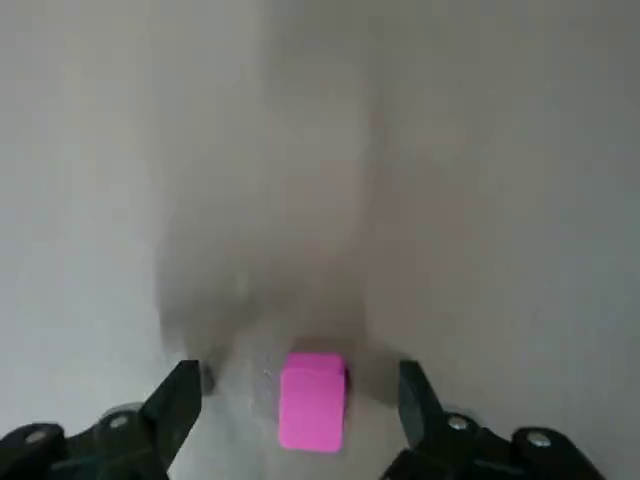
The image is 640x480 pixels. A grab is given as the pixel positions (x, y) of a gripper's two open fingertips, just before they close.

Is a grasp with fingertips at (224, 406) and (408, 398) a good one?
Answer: Yes

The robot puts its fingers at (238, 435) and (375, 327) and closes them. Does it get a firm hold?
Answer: Yes

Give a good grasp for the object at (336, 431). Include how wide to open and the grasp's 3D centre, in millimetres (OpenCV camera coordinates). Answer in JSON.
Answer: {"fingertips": [[254, 390], [375, 398]], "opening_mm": 46, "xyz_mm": [-3, 57, 147]}

